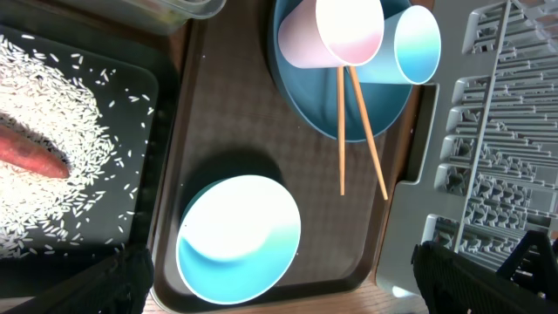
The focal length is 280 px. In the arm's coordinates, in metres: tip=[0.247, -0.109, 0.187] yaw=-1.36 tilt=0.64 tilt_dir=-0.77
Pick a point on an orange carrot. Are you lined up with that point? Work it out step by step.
Orange carrot: pixel (31, 156)
Where the gripper would land if lowered vertically: (169, 173)
Gap right in the picture ≈ -0.092 m
Gap up in the picture ≈ 0.021 m
Picture right, in the arm's axes = (cos(yaw), sin(yaw)) = (cos(-1.36), sin(-1.36)) = (0.209, -0.978)
Picture up, in the arm's axes = (-sin(yaw), cos(yaw)) = (0.978, 0.209)
Move = gap right × picture right + gap up × picture up = -0.092 × (0.209, -0.978) + 0.021 × (0.978, 0.209) = (0.001, 0.094) m
New position = tip + move = (0.247, -0.109) + (0.001, 0.094) = (0.248, -0.015) m
Distance to move = √(0.001² + 0.094²) = 0.094 m
Lined up (within 0.02 m)? 0.094 ≥ 0.02, so no
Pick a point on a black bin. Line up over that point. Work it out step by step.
Black bin: pixel (150, 92)
Where the gripper would land if lowered vertically: (169, 173)
Gap right in the picture ≈ -0.011 m
Gap up in the picture ≈ 0.071 m
Picture right, in the arm's axes = (cos(yaw), sin(yaw)) = (cos(-1.36), sin(-1.36)) = (0.209, -0.978)
Picture up, in the arm's axes = (-sin(yaw), cos(yaw)) = (0.978, 0.209)
Move = gap right × picture right + gap up × picture up = -0.011 × (0.209, -0.978) + 0.071 × (0.978, 0.209) = (0.067, 0.026) m
New position = tip + move = (0.247, -0.109) + (0.067, 0.026) = (0.314, -0.083) m
Distance to move = √(0.067² + 0.026²) = 0.072 m
Lined up before the move (within 0.02 m)? 0.072 ≥ 0.02, so no
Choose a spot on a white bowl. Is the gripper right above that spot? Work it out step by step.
White bowl: pixel (237, 235)
Where the gripper would land if lowered vertically: (169, 173)
Gap right in the picture ≈ 0.066 m
Gap up in the picture ≈ -0.072 m
Picture right, in the arm's axes = (cos(yaw), sin(yaw)) = (cos(-1.36), sin(-1.36)) = (0.209, -0.978)
Picture up, in the arm's axes = (-sin(yaw), cos(yaw)) = (0.978, 0.209)
Move = gap right × picture right + gap up × picture up = 0.066 × (0.209, -0.978) + (-0.072) × (0.978, 0.209) = (-0.057, -0.080) m
New position = tip + move = (0.247, -0.109) + (-0.057, -0.080) = (0.190, -0.189) m
Distance to move = √((-0.057)² + (-0.080)²) = 0.098 m
Lined up (within 0.02 m)? 0.098 ≥ 0.02, so no
